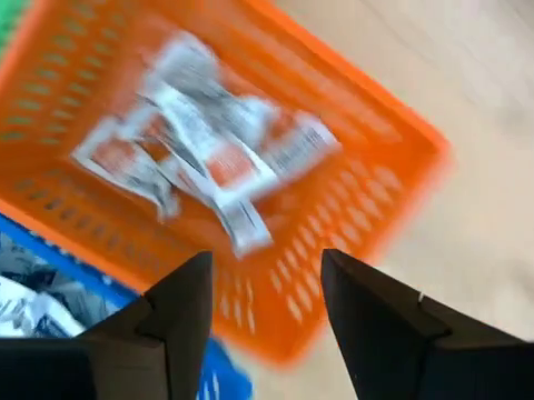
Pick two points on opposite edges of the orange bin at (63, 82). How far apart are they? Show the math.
Actual size ~ 15.4 cm
Edges: (16, 39), (377, 248)
Size in the image = sqrt((377 - 16)**2 + (248 - 39)**2) = 417 px
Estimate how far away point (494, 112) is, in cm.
18.7
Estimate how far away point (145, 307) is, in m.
0.068
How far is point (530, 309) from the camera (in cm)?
20.8
